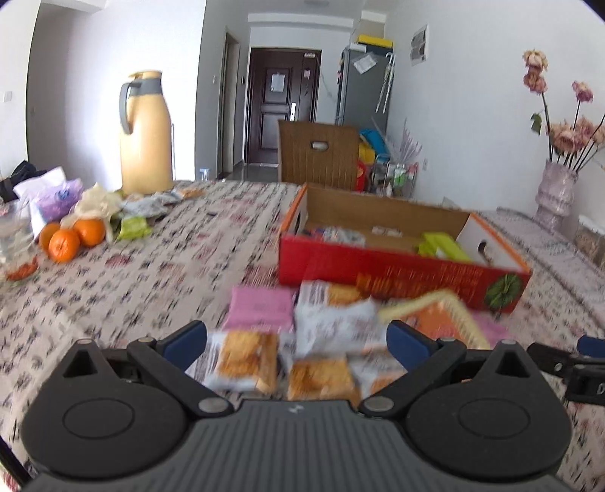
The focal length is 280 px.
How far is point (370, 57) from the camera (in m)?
2.409
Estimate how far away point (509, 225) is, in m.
0.627
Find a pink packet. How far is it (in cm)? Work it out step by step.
Pixel: (257, 308)
Edges: (229, 307), (293, 311)
Size in the image = sqrt((293 - 229)**2 + (311 - 307)**2) = 64 px
Real size ~ 5.9 cm
Depth = focal length * real size / size in the image = 280 * 5.9 / 64 = 25.8 cm
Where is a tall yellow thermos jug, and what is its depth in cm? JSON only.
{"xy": [146, 142], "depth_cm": 54.4}
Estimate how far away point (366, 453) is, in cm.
4.3
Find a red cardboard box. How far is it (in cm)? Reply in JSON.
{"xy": [387, 268], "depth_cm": 28.9}
